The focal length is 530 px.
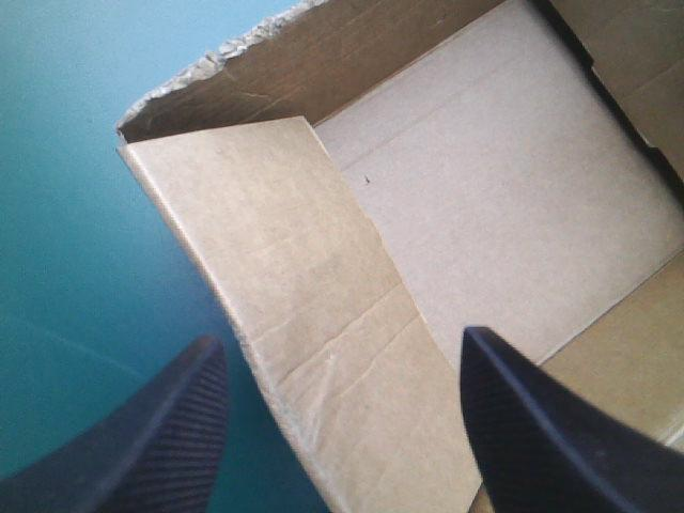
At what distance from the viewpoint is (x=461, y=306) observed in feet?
0.929

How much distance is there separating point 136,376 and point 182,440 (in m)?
0.198

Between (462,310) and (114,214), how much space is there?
0.192m

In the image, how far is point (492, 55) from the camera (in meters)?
0.309

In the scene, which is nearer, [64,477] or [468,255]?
[64,477]

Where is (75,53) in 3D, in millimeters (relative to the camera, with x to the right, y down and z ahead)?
(-146, -98, 297)

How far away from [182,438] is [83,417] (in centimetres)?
20.8

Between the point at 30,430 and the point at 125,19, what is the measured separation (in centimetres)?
22.3

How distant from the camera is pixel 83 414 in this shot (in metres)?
0.263

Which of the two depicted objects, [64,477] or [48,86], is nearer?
[64,477]

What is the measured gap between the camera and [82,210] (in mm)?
282

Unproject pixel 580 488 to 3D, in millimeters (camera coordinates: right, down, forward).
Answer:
(30, 32, 65)

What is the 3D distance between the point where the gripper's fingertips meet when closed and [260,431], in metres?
0.169

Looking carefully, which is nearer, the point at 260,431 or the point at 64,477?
the point at 64,477

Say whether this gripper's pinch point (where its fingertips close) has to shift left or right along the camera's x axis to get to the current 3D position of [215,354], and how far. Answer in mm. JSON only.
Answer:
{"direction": "left", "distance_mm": 26}

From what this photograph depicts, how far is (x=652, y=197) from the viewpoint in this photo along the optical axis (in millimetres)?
303

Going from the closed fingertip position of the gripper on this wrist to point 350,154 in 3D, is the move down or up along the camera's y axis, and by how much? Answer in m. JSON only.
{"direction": "up", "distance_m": 0.073}

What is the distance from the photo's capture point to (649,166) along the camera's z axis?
30.6 centimetres

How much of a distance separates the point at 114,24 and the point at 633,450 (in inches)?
12.58

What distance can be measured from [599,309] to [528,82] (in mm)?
134

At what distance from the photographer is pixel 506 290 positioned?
287mm

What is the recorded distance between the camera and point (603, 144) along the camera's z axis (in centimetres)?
30.6

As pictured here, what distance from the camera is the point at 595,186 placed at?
11.86 inches

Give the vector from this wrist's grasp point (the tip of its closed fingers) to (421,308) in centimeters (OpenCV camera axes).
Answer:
(4.3, 1.0, 16.0)

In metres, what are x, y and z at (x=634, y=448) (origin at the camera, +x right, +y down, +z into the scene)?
(0.039, 0.029, 0.071)
